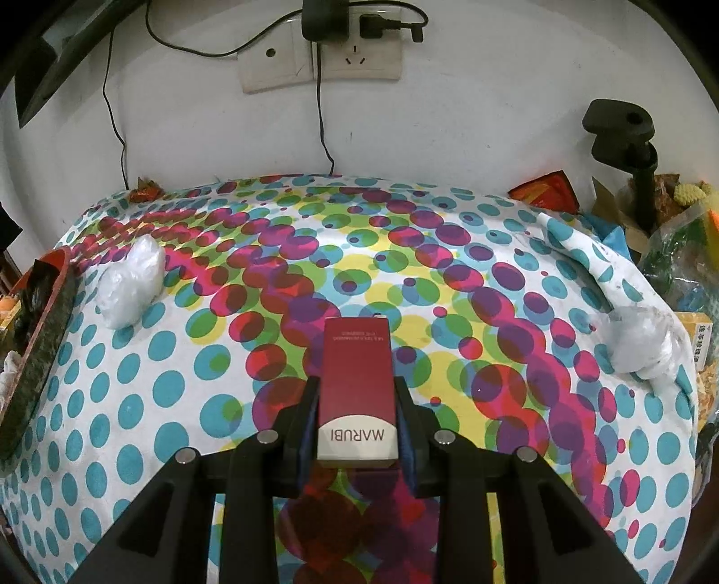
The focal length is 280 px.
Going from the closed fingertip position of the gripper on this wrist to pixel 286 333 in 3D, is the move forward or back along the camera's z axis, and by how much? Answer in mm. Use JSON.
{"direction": "forward", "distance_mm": 26}

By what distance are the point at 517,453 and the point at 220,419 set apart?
13.1 centimetres

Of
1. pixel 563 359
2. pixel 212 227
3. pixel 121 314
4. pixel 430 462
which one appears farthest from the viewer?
pixel 212 227

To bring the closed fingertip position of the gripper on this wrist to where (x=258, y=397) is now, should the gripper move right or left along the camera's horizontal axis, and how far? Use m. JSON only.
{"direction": "left", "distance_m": 0.050}

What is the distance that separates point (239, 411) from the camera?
0.408ft

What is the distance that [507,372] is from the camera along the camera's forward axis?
13.1 cm

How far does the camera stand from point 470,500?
0.049m

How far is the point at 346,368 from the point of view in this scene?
104 mm

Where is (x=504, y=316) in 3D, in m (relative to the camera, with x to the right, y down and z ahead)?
(0.094, 0.004, 0.155)

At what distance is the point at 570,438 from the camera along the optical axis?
0.329 feet

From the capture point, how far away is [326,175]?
11.46 inches

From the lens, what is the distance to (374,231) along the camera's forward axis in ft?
0.705

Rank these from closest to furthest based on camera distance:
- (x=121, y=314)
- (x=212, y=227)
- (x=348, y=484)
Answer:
(x=348, y=484)
(x=121, y=314)
(x=212, y=227)

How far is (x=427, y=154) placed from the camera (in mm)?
252

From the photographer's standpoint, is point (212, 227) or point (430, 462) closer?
point (430, 462)

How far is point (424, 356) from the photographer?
0.141 meters

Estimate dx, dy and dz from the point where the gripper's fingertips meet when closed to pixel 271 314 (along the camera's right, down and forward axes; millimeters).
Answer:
(-52, -34, 35)

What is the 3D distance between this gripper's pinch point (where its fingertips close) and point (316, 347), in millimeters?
33

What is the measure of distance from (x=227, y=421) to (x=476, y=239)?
0.218 metres

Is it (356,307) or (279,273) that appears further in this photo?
(279,273)

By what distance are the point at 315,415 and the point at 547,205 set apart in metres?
0.322

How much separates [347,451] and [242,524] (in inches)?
1.88

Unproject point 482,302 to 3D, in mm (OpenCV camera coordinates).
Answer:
(82, -5, 163)

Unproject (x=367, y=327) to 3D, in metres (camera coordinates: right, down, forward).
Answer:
(0.006, 0.007, 0.117)

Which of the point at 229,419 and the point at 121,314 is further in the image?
the point at 121,314

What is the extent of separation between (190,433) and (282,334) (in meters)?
0.078

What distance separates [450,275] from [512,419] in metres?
0.104
